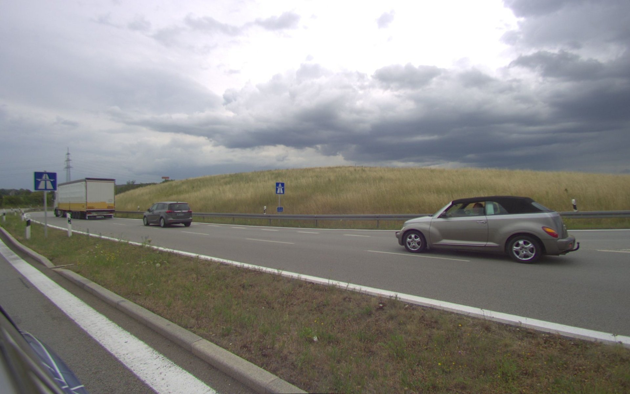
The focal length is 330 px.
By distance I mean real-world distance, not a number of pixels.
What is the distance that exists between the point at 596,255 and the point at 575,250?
32 cm

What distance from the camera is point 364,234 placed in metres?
15.2

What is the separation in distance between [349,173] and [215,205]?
18176mm

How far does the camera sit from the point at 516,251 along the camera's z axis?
737 cm

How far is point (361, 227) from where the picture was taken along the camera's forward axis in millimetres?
19111

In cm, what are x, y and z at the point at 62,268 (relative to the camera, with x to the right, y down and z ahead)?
(-584, 166, 771)

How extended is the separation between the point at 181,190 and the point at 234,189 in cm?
1401

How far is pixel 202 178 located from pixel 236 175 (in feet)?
28.0

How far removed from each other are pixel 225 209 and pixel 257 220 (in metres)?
7.44

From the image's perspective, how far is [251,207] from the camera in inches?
1255

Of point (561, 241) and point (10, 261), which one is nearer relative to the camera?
point (561, 241)

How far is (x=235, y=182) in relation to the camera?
51.7m

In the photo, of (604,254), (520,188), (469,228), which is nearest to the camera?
(604,254)

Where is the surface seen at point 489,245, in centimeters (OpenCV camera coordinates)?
(421, 112, 767)

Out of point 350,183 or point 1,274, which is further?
point 350,183

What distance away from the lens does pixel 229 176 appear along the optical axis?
61.7 meters

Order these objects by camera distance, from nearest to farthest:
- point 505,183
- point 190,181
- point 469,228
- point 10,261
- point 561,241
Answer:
point 561,241, point 469,228, point 10,261, point 505,183, point 190,181

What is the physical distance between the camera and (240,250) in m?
9.92

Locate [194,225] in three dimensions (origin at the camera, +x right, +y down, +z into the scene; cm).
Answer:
(-754, 186, 2128)

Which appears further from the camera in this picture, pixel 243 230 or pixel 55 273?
pixel 243 230

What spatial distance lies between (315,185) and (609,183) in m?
25.8

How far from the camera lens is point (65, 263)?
319 inches

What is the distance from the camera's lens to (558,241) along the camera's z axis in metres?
6.86
